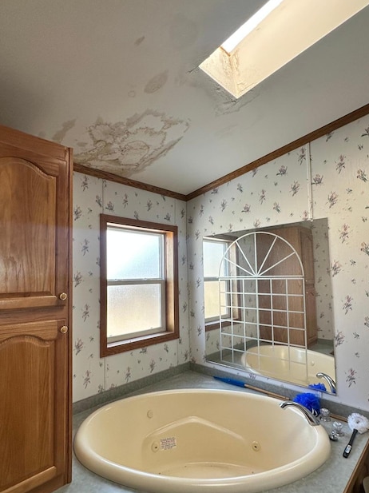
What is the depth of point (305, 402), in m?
1.820
